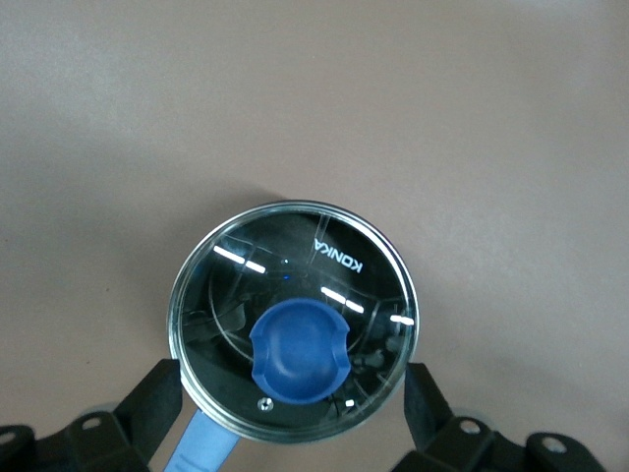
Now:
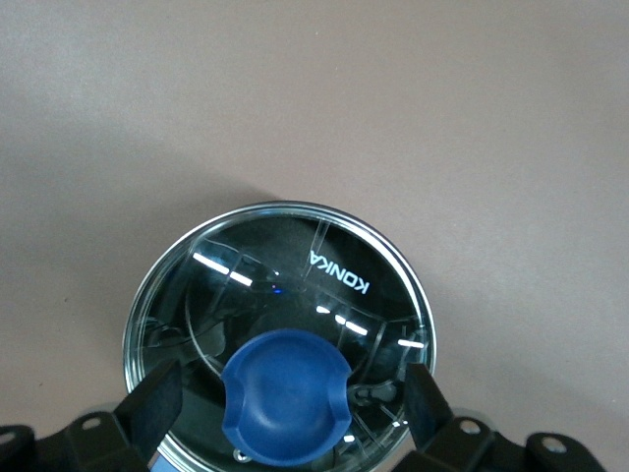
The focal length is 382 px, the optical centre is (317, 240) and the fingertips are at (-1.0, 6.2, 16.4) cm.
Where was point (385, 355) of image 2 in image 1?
[379, 330]
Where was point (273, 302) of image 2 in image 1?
[284, 285]
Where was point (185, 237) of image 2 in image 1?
[209, 236]
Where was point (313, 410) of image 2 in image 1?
[321, 361]
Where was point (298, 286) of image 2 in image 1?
[304, 273]
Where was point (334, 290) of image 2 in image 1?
[335, 273]
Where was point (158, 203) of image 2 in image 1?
[183, 205]
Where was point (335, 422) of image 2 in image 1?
[338, 369]
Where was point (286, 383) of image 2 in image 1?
[300, 341]
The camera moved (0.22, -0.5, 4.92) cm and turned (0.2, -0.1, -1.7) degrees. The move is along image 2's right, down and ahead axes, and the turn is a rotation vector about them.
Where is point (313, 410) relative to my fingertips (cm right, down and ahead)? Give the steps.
Match in image 1: (321, 361)
Lens distortion: small
Without the rotation = (321, 361) rotated by (-0.2, 0.1, 1.7) degrees = (318, 363)
Shift in y = 363 − 410 = -47 px
Pixels from centre = 363 − 240 = 123 px
Depth = (focal length × move down − pixels from centre × move ahead) / shift = (382 × (-0.5) − 123 × 4.92) / (-47) = (-191 − 605.16) / (-47) = -796.16 / (-47) = 16.9 cm
Right of the camera = (x − centre x) × depth / focal length = (313 − 317) × 16.9 / 382 = -0.2 cm
Down from the camera = (y − centre y) × depth / focal length = (410 − 240) × 16.9 / 382 = 7.5 cm
Offset = (right, down, depth) − fingertips = (-0.2, 7.5, 16.9) − (-1.0, 6.2, 16.4) = (0.8, 1.3, 0.5) cm
Is that point where the fingertips would close? maybe
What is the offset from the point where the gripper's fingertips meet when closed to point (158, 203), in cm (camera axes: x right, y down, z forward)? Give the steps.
Match in image 1: (183, 205)
Lens distortion: small
Without the rotation = (183, 205) rotated by (-0.2, 0.1, 1.7) degrees = (185, 202)
Shift in x = 185 − 158 = 27 px
Pixels from centre = 185 − 317 = -132 px
Depth = (focal length × move right − pixels from centre × move ahead) / shift = (382 × 0.22 − (-132) × 4.92) / 27 = (84.04 − (-649.44)) / 27 = 733.48 / 27 = 27.2 cm
Right of the camera = (x − centre x) × depth / focal length = (158 − 317) × 27.2 / 382 = -11.3 cm
Down from the camera = (y − centre y) × depth / focal length = (203 − 240) × 27.2 / 382 = -2.6 cm
Offset = (right, down, depth) − fingertips = (-11.3, -2.6, 27.2) − (-1.0, 6.2, 16.4) = (-10.3, -8.8, 10.8) cm
Is that point where the fingertips would close? no
